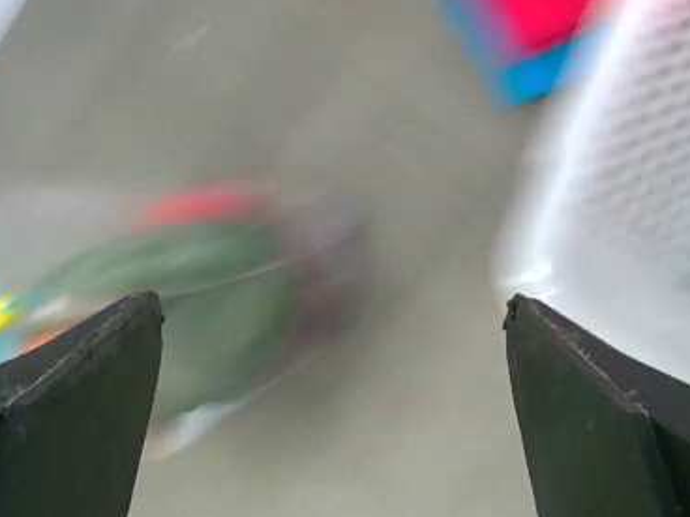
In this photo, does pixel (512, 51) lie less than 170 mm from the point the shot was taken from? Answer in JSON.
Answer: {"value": false}
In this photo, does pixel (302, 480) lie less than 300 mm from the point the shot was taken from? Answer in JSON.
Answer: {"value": false}
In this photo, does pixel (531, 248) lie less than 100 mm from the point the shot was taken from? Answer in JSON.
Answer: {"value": false}
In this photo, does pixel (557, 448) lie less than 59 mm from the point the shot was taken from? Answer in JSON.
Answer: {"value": false}
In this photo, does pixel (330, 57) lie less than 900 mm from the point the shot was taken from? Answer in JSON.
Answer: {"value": true}
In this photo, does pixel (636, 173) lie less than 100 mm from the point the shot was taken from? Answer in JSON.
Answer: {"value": false}
